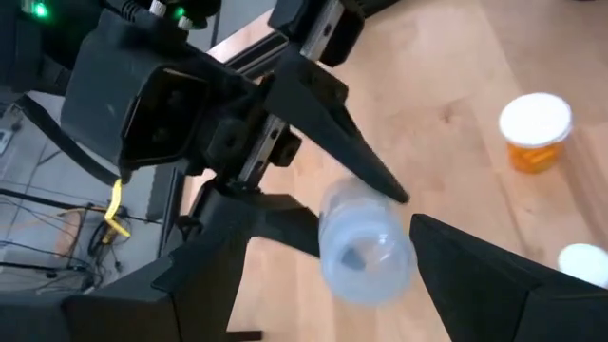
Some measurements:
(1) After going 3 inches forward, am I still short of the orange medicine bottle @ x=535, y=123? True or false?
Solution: true
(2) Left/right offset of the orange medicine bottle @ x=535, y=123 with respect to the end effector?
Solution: right by 16.2 centimeters
